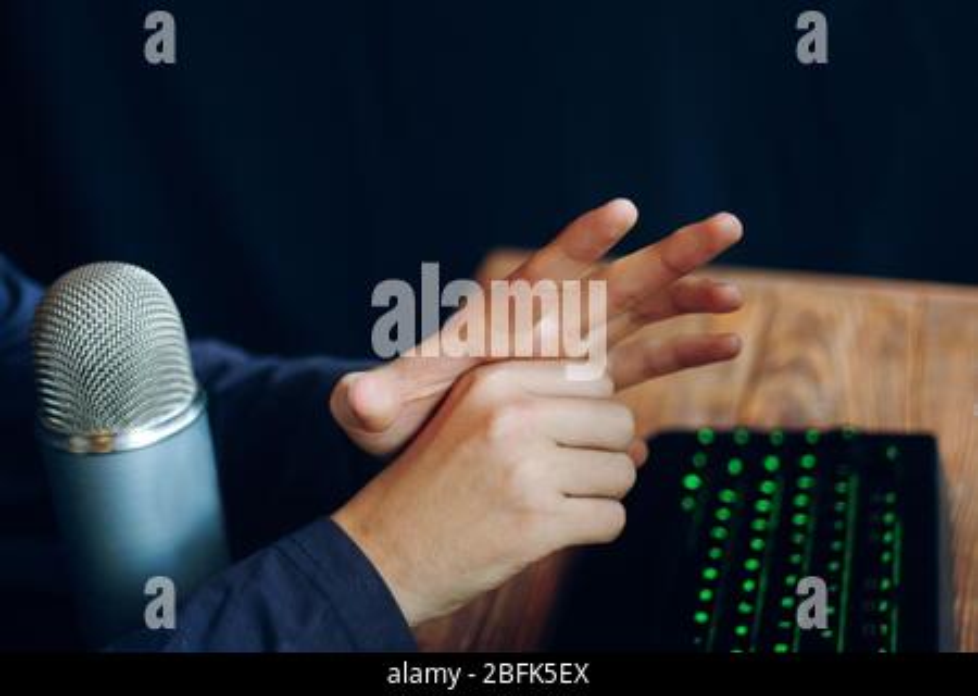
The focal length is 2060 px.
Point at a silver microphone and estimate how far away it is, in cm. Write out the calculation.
Position in the image: (124, 442)
Opposite edges: (103, 264), (142, 625)
Size in pixels = √((142 - 103)² + (625 - 264)²) = 363 px
Real size ≈ 19.2 cm
Depth = focal length · real size / size in pixels = 2060 · 19.2 / 363 = 109.0 cm
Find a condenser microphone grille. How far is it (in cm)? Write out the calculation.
Position in the image: (109, 353)
Opposite edges: (101, 264), (118, 433)
Size in pixels = √((118 - 101)² + (433 - 264)²) = 170 px
Real size ≈ 8.9 cm
Depth = focal length · real size / size in pixels = 2060 · 8.9 / 170 = 107.8 cm
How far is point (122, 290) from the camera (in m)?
1.082
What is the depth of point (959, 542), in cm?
128.2
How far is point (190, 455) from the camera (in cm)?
110.8
